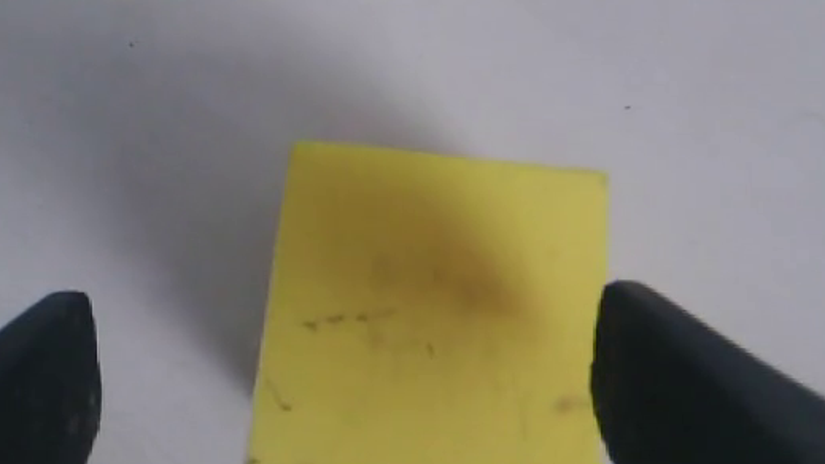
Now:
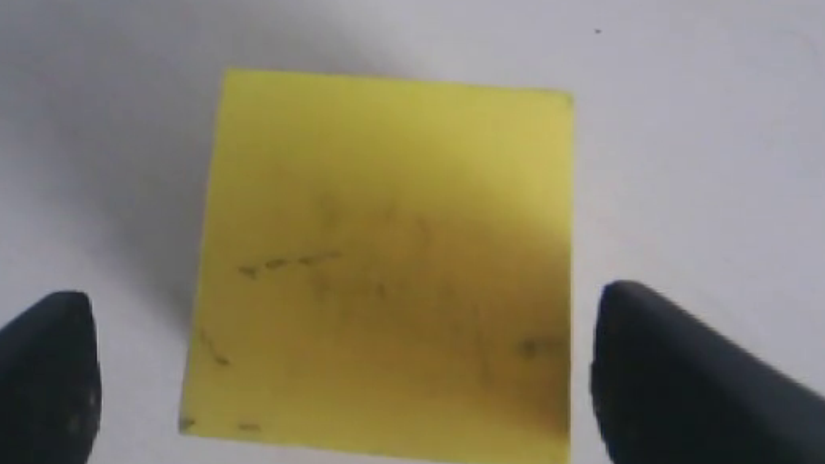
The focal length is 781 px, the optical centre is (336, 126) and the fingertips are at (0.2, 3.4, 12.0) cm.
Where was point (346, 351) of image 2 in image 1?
[397, 402]
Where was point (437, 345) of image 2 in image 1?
[480, 400]
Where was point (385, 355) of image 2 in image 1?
[432, 407]
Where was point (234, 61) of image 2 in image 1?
[295, 130]
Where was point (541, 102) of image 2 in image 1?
[577, 180]
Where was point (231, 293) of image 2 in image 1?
[294, 345]
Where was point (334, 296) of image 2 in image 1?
[387, 351]
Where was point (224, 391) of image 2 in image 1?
[287, 435]
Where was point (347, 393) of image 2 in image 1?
[397, 441]
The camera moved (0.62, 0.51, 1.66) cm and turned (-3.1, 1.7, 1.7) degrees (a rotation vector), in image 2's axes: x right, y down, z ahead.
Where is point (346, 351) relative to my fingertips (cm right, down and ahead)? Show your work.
In image 1: (397, 402)
Lens distortion: small
Corrected for the turn = (397, 402) rotated by (3.1, -1.7, -1.7) degrees = (380, 353)
Disparity in x = 380 - 346 = 34 px
Pixels from centre = 380 - 336 = 44 px
Depth = (focal length × move right - pixels from centre × move ahead) / disparity = (781 × 0.62 - 44 × 1.66) / 34 = (484.22 - 73.04) / 34 = 411.18 / 34 = 12.1 cm
Right of the camera = (x - centre x) × depth / focal length = (346 - 336) × 12.1 / 781 = 0.2 cm
Down from the camera = (y - centre y) × depth / focal length = (351 - 126) × 12.1 / 781 = 3.5 cm
Offset = (right, down, depth) - fingertips = (0.2, 3.5, 12.1) - (0.2, 3.4, 12.0) = (0.0, 0.1, 0.1) cm
Would closing now pinch that exact spot? yes
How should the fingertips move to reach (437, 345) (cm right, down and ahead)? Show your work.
In image 1: (480, 400)
Lens distortion: small
Corrected for the turn = (480, 400) rotated by (3.1, -1.7, -1.7) degrees = (461, 348)
Disparity in x = 461 - 437 = 24 px
Pixels from centre = 461 - 336 = 125 px
Depth = (focal length × move right - pixels from centre × move ahead) / disparity = (781 × 0.62 - 125 × 1.66) / 24 = (484.22 - 207.5) / 24 = 276.72 / 24 = 11.5 cm
Right of the camera = (x - centre x) × depth / focal length = (437 - 336) × 11.5 / 781 = 1.5 cm
Down from the camera = (y - centre y) × depth / focal length = (345 - 126) × 11.5 / 781 = 3.2 cm
Offset = (right, down, depth) - fingertips = (1.5, 3.2, 11.5) - (0.2, 3.4, 12.0) = (1.3, -0.2, -0.5) cm
Would closing now pinch that exact spot? yes
